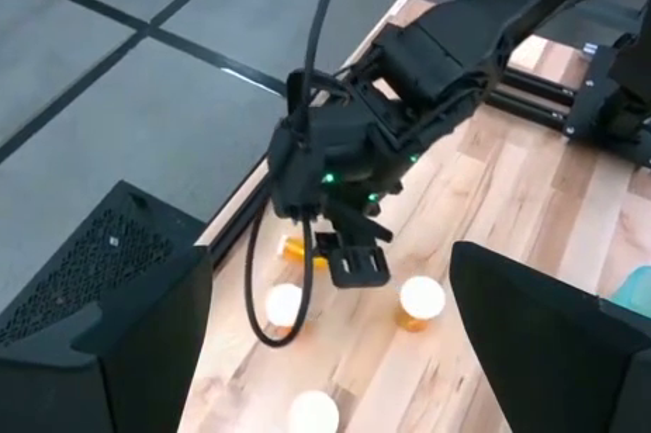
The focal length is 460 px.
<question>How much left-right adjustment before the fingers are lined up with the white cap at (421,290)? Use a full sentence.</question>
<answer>For the fingers to line up with the white cap at (421,290), the hand should shift 12.9 cm to the right.</answer>
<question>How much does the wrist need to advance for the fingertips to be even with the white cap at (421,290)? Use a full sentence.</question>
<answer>The fingertips would draw even with the white cap at (421,290) after a forward move of 31.3 cm.</answer>
